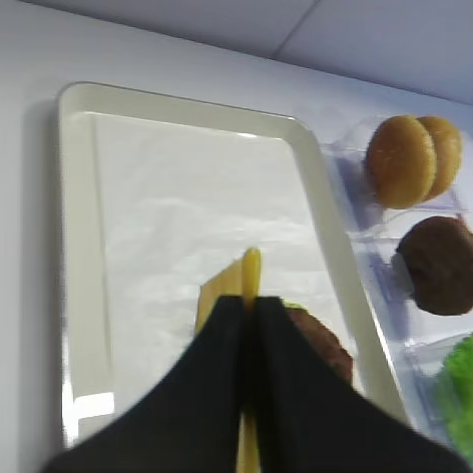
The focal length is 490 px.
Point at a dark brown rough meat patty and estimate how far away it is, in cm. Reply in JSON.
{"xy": [446, 260], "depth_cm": 44.2}
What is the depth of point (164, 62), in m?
0.49
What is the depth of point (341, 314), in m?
0.43
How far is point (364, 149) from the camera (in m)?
0.57
